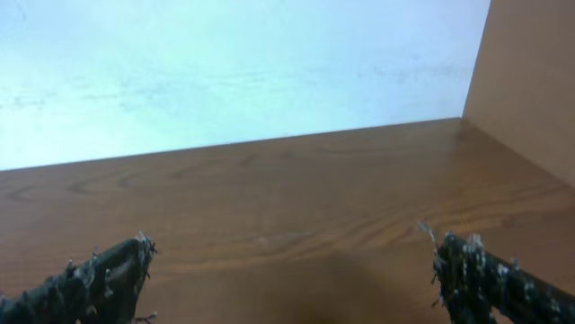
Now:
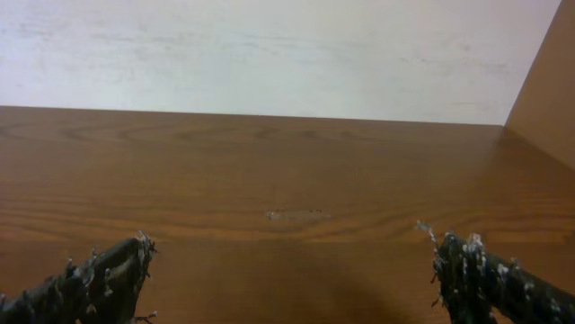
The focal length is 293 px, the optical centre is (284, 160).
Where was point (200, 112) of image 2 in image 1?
[188, 148]
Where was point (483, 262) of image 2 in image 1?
on the gripper
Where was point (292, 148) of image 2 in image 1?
[273, 172]
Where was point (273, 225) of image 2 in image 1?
[263, 249]
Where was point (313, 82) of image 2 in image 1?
[284, 106]
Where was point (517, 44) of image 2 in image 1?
[460, 47]
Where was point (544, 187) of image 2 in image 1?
[491, 176]
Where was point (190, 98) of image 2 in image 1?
[176, 137]
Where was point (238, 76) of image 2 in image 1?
[217, 112]
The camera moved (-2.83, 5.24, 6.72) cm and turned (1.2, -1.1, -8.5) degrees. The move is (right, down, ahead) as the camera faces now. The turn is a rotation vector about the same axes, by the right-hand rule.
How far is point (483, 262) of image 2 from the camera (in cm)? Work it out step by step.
In image 1: it moves with the camera, so can't triangulate
Depth by eye ~ 7.3 cm
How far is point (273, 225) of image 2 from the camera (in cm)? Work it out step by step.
In image 1: (263, 249)
Lens distortion: small
With the camera's turn undone = (263, 249) rotated by (-1.2, 1.1, 8.5) degrees = (255, 252)
Disparity in y = 252 - 225 = 27 px
Pixels from centre = 252 - 160 = 92 px
Depth = (focal length * move down - pixels from centre * move ahead) / disparity = (293 * 5.24 - 92 * 6.72) / 27 = (1535.32 - 618.24) / 27 = 917.08 / 27 = 34.0 cm
